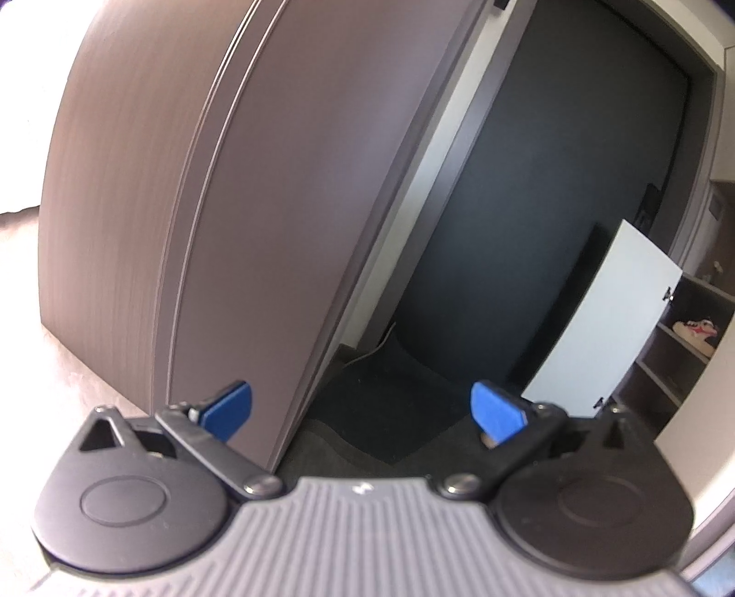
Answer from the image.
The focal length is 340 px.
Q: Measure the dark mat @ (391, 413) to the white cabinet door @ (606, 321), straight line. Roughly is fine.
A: 87cm.
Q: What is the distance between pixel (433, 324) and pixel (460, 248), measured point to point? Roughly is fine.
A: 35cm.
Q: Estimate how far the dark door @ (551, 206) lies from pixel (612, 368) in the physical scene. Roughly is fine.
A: 69cm.
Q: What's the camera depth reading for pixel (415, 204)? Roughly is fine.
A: 114cm.
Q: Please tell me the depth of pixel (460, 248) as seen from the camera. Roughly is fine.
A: 134cm.
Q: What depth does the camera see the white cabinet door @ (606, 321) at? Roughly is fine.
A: 105cm.
